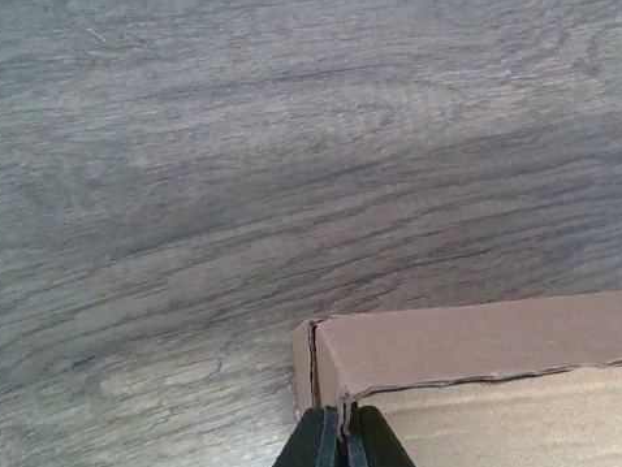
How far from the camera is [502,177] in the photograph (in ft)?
0.762

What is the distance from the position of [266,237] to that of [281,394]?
6.6 cm

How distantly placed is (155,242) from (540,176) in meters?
0.176

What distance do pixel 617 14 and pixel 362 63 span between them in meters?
0.139

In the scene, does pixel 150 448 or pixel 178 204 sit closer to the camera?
pixel 150 448

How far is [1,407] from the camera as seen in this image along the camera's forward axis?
198mm

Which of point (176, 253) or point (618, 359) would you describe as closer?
point (618, 359)

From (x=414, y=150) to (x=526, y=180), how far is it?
0.179 feet

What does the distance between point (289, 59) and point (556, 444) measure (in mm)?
193

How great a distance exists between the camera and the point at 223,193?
0.223 meters

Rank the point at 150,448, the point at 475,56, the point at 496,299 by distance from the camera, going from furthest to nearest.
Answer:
the point at 475,56
the point at 496,299
the point at 150,448

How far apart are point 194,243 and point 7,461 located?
107mm

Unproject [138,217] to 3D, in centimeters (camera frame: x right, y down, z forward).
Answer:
(-7.2, -0.6, 21.9)

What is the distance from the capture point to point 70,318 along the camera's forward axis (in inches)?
8.18

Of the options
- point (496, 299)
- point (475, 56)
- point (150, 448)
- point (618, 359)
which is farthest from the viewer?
point (475, 56)

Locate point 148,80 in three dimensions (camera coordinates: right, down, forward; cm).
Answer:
(-7.2, -6.8, 23.4)

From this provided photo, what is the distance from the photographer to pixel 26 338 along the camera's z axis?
205mm

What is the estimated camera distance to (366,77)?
0.240 metres

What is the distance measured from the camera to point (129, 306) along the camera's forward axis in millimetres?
210

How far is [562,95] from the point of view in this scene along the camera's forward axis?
0.801 ft

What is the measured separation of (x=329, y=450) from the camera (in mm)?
72

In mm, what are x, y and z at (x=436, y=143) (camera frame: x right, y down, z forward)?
(58, -41, 234)

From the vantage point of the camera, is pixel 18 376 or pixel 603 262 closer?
pixel 18 376
